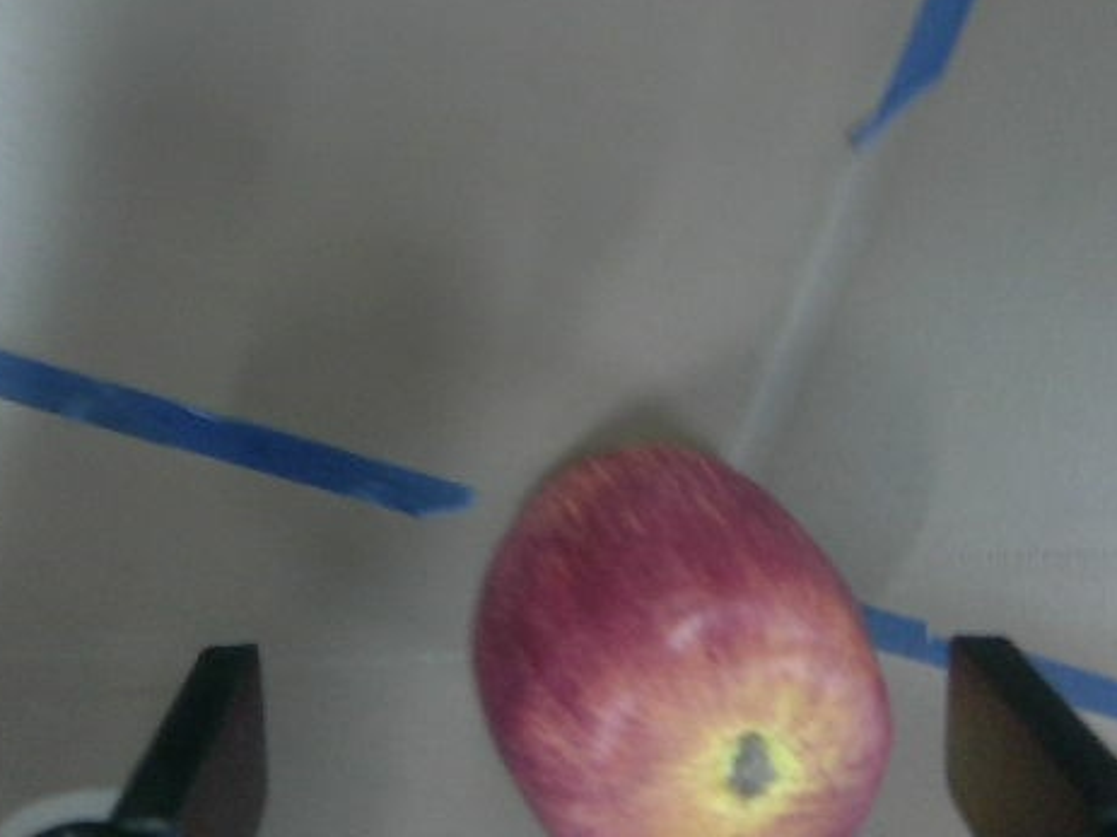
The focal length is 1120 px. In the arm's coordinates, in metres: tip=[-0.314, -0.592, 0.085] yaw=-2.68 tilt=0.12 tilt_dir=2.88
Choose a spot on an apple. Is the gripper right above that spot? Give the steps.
Apple: pixel (681, 642)
Spot straight below the gripper: (542, 476)
Gap right in the image ~ 0.019 m
Gap up in the image ~ -0.014 m
Image right, in the arm's axes = (cos(yaw), sin(yaw)) = (cos(-2.68), sin(-2.68)) = (-0.895, -0.445)
Image up, in the arm's axes = (-sin(yaw), cos(yaw)) = (0.445, -0.895)
Move = gap right * image right + gap up * image up = 0.019 * (-0.895, -0.445) + (-0.014) * (0.445, -0.895) = (-0.023, 0.004) m
Goal = tip + move = (-0.314, -0.592) + (-0.023, 0.004) = (-0.337, -0.588) m
Length of the move = sqrt((-0.023)**2 + 0.004**2) = 0.023 m
Lined up (within 0.02 m)? 0.023 >= 0.02, so no
